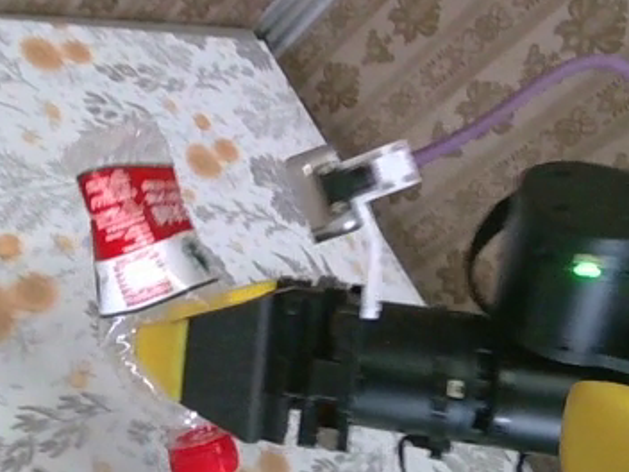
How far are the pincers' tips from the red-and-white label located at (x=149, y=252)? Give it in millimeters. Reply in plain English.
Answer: Right now, the red-and-white label located at (x=149, y=252) is 216 millimeters from the gripper tips.
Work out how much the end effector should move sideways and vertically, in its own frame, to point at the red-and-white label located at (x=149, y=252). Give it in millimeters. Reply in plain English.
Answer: To center the red-and-white label located at (x=149, y=252) on the tool axis, the gripper moves 35 millimeters left and 95 millimeters down.
